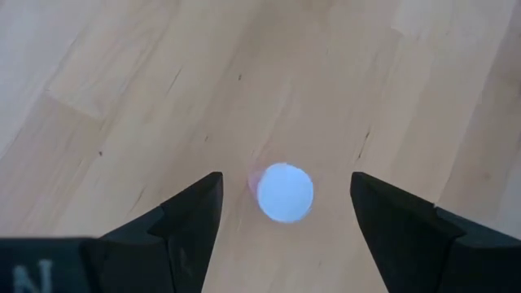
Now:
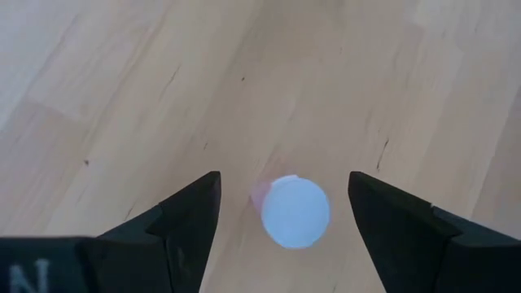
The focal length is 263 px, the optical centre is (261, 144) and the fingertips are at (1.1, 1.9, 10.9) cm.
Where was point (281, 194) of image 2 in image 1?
[274, 180]
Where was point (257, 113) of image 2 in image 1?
[252, 109]
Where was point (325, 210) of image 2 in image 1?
[310, 192]
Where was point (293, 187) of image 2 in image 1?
[284, 174]
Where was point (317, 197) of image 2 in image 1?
[303, 182]
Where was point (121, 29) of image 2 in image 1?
[130, 31]
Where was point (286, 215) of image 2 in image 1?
[278, 195]
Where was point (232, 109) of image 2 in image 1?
[229, 106]
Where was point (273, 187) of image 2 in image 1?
[266, 174]
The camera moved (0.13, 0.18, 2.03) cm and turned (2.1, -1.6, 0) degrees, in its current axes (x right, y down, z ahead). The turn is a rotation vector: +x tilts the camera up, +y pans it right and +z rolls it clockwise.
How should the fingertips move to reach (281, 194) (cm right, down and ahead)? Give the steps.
In image 1: (274, 180)
Lens distortion: small
Corrected for the turn = (274, 180) rotated by (-2.1, 1.6, 0) degrees = (281, 190)
Disparity in y = 190 - 194 = -4 px, too small to triangulate
Estimated depth ~ 10.0 cm
Right of the camera = (x - centre x) * depth / focal length = (281 - 261) * 10.0 / 263 = 0.8 cm
Down from the camera = (y - centre y) * depth / focal length = (194 - 144) * 10.0 / 263 = 1.9 cm
From the fingertips = (right, down, depth) - fingertips = (0.8, 1.9, 10.0) - (1.1, 1.9, 10.9) = (-0.3, 0.0, -0.9) cm
Between the fingers? yes
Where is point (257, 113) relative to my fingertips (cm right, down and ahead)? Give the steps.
In image 1: (252, 109)
Lens distortion: small
Corrected for the turn = (252, 109) rotated by (-2.1, 1.6, 0) degrees = (259, 119)
Disparity in y = 119 - 113 = 6 px, too small to triangulate
Estimated depth ~ 16.3 cm
Right of the camera = (x - centre x) * depth / focal length = (257 - 261) * 16.3 / 263 = -0.2 cm
Down from the camera = (y - centre y) * depth / focal length = (113 - 144) * 16.3 / 263 = -1.9 cm
From the fingertips = (right, down, depth) - fingertips = (-0.2, -1.9, 16.3) - (1.1, 1.9, 10.9) = (-1.3, -3.8, 5.4) cm
Between the fingers? no
